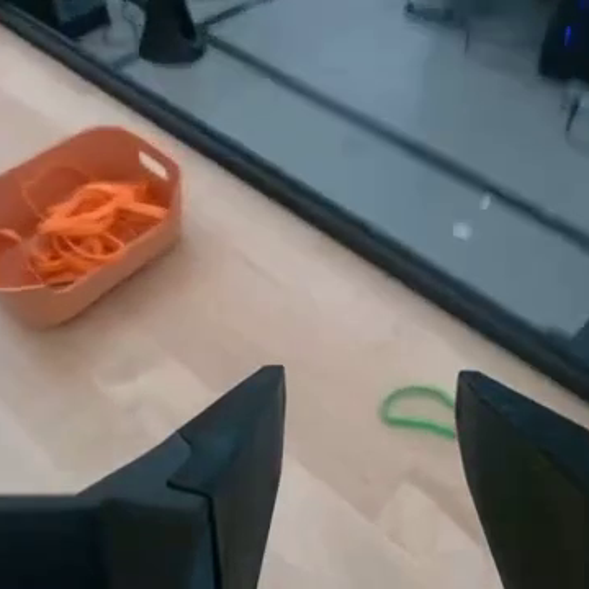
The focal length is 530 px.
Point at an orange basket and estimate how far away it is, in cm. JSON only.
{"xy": [105, 152], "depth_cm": 41.5}
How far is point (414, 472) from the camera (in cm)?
32.9
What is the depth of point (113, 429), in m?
0.33
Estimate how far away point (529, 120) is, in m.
2.01
